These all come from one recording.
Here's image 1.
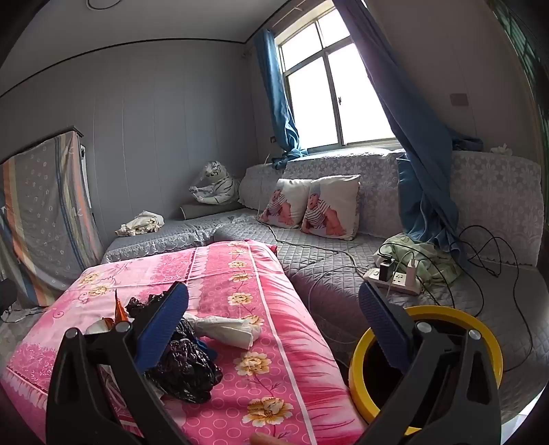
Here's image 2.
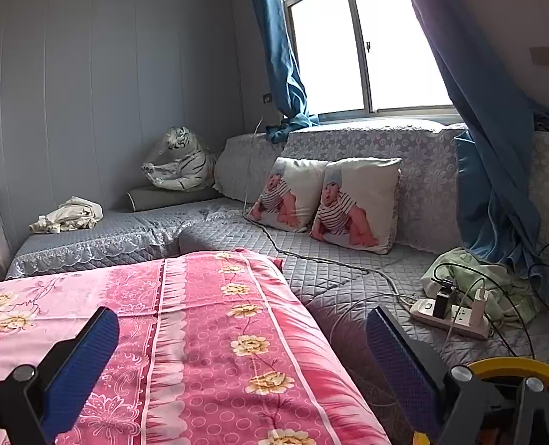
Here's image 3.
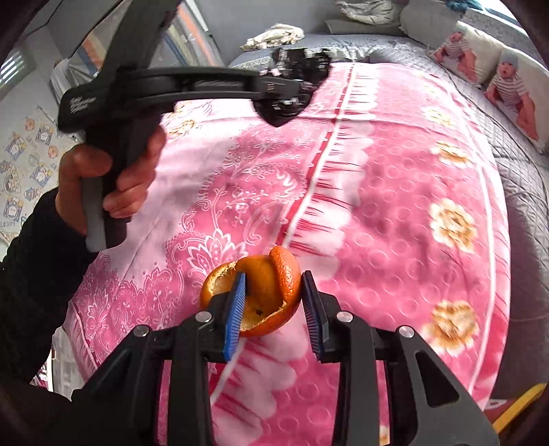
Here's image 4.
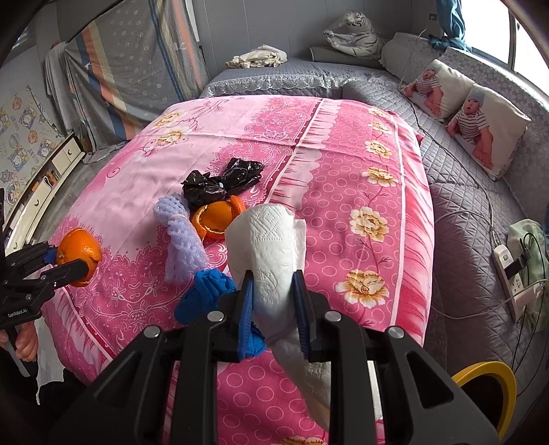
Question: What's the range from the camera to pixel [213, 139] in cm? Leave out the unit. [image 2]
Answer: 262.5

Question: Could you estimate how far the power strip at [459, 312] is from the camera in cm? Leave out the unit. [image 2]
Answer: 57.7

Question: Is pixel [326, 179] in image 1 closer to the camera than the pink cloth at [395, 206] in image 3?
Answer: no

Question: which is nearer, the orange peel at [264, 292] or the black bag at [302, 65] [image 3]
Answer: orange peel

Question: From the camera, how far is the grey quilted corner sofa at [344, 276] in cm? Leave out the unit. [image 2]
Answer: 88.4

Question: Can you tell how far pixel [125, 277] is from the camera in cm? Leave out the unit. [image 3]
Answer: 20.8

